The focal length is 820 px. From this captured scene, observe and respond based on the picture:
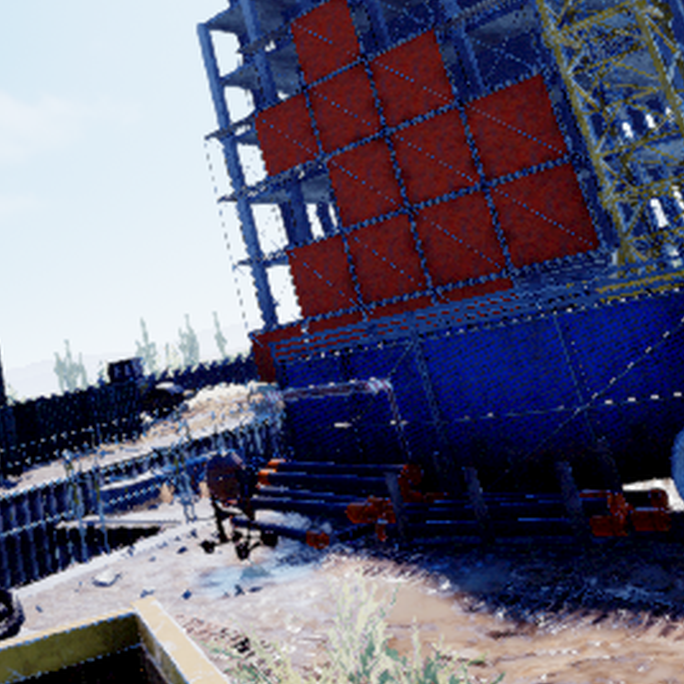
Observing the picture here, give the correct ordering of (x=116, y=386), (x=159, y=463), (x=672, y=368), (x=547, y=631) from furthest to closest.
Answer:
1. (x=116, y=386)
2. (x=159, y=463)
3. (x=672, y=368)
4. (x=547, y=631)

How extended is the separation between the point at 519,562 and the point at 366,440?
445 cm

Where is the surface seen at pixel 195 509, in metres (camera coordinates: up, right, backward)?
(-3.11, -2.96, -16.63)

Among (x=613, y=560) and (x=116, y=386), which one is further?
(x=116, y=386)

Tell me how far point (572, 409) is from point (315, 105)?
34.6 m

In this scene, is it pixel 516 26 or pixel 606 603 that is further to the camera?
pixel 516 26

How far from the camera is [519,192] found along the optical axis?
125 feet

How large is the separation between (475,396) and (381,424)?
187 cm

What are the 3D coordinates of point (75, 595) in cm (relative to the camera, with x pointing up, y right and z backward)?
(-332, -363, -1139)

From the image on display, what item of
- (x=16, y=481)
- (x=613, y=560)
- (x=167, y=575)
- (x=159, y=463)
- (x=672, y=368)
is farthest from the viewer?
(x=159, y=463)

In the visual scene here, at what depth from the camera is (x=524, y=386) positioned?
11761 millimetres

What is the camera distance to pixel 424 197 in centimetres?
4050

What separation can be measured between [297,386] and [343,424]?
4.75 ft

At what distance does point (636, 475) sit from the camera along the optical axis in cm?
1120

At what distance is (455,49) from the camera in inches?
1590

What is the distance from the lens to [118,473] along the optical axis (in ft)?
94.7

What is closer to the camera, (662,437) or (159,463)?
(662,437)

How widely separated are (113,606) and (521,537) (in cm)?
486

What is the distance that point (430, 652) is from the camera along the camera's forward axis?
821 centimetres

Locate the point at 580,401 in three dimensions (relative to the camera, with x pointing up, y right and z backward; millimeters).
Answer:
(-574, 2746, -11332)

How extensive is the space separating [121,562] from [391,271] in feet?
100

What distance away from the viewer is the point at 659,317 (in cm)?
1070

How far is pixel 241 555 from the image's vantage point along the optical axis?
11897mm
